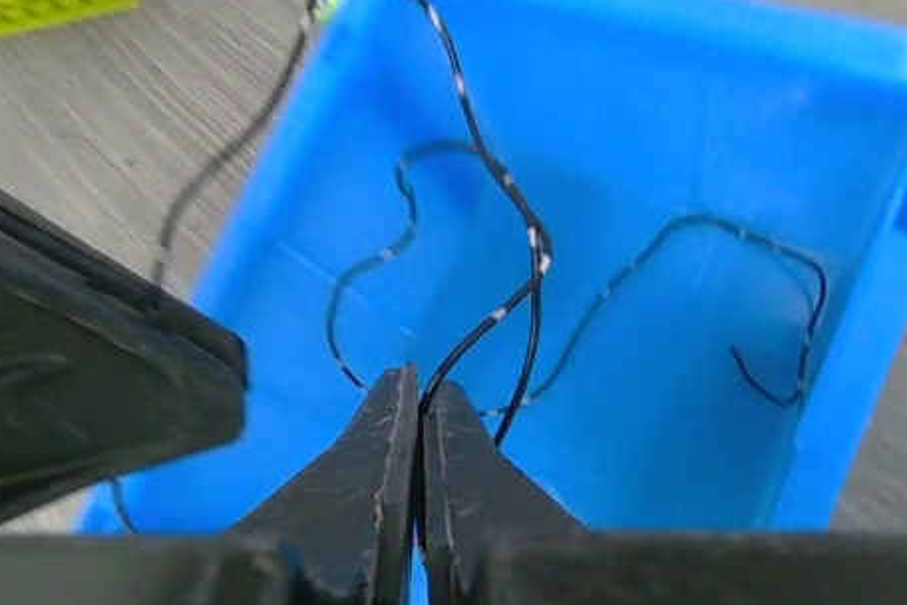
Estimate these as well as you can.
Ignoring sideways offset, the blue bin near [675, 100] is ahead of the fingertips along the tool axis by 9.8 cm.
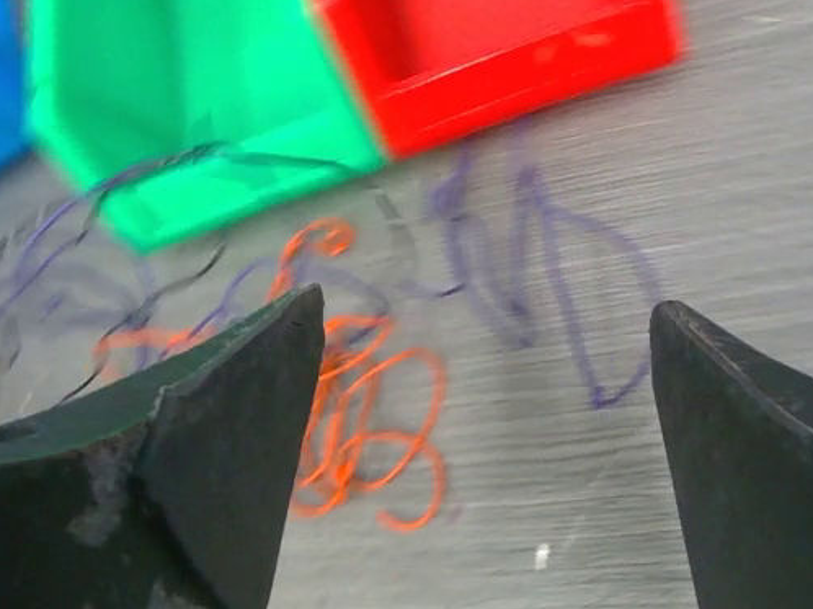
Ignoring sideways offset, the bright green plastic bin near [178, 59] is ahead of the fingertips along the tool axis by 21.2 cm.
